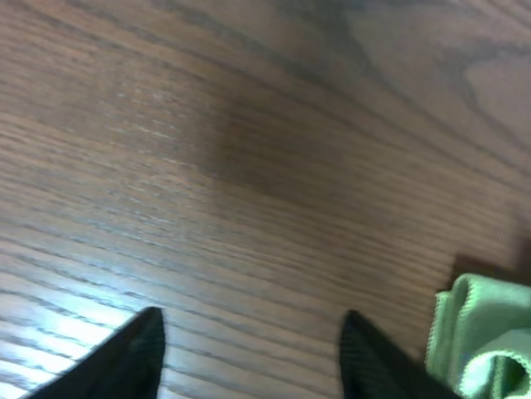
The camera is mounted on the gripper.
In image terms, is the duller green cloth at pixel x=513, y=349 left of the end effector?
No
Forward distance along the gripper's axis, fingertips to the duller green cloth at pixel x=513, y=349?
55 mm
